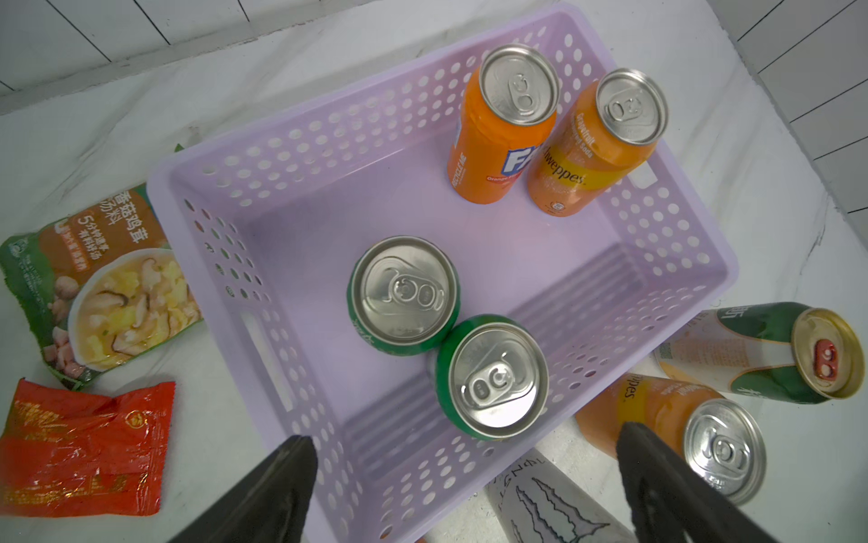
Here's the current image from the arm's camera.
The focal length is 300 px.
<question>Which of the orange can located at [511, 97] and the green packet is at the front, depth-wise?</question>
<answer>The orange can</answer>
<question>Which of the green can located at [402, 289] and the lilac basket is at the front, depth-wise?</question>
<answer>The green can</answer>
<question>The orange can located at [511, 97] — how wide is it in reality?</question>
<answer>About 5.9 cm</answer>
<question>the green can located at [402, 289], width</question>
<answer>About 6.0 cm</answer>
